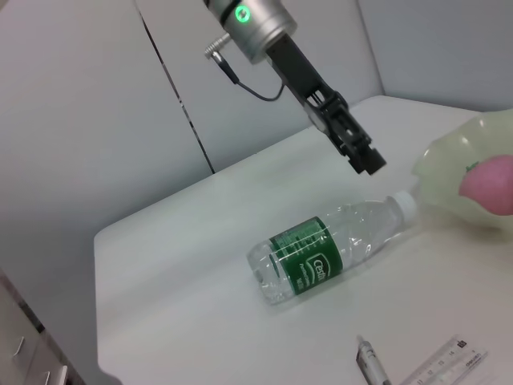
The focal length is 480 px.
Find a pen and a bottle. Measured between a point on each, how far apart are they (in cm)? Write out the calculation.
Pen: pixel (373, 370), depth ≈ 35.9 cm
Bottle: pixel (310, 253), depth ≈ 45.9 cm
Offset in the image plane ≈ 8.2 cm
Depth offset = 45.9 - 35.9 = 10.0 cm
Distance = sqrt(offset in the image plane^2 + depth offset^2) = sqrt(8.2^2 + 10.0^2) = 12.9 cm
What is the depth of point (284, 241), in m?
0.469
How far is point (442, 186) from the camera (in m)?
0.496
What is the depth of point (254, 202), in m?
0.722
